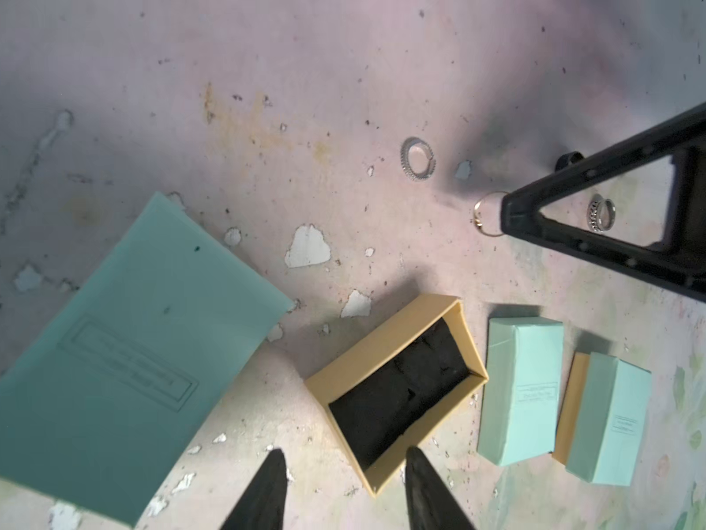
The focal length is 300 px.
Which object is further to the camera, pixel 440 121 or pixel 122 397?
pixel 440 121

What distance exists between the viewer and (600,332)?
0.237m

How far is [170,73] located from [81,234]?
60mm

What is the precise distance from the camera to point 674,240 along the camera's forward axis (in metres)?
0.103

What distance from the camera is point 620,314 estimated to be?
25.0 cm

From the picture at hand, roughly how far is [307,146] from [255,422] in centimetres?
11.2

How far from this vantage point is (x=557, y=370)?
0.608ft

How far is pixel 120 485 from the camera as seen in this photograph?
76mm

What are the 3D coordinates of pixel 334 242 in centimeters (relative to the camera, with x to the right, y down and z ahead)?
(-0.9, -0.9, 13.5)

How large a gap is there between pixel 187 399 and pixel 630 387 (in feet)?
0.894

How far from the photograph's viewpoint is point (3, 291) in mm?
87

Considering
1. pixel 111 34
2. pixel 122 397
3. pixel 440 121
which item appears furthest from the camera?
pixel 440 121

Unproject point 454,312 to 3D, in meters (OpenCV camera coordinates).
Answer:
(0.047, 0.021, 0.138)

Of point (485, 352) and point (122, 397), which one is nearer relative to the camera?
point (122, 397)

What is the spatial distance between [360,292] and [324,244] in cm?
2.8

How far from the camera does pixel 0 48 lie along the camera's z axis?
87mm

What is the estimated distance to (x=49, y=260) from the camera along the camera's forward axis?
0.092 meters

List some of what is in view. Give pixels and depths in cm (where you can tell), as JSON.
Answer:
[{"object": "black ring", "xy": [569, 158]}, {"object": "thin gold ring", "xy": [487, 219]}, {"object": "lift-off lid box", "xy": [403, 390], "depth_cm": 13.6}]
